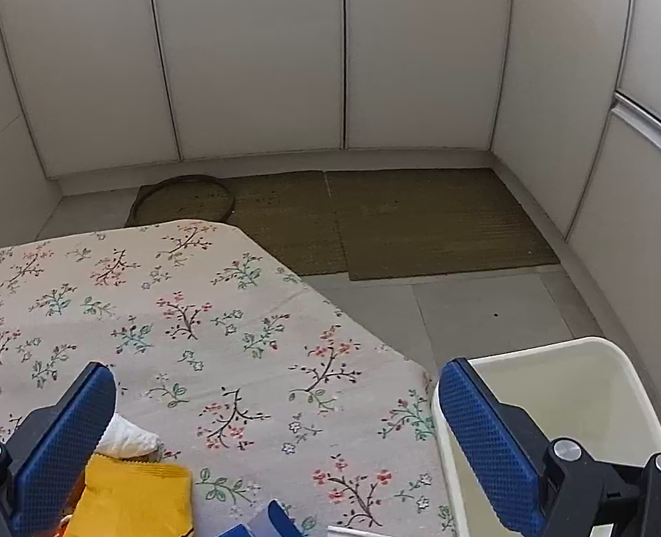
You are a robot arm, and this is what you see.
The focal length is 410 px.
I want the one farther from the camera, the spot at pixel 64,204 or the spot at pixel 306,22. spot at pixel 64,204
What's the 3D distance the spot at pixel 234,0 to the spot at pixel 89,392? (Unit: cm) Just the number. 86.4
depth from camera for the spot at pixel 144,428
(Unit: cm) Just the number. 28.1
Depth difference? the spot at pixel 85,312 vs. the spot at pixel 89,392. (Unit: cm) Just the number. 26.2
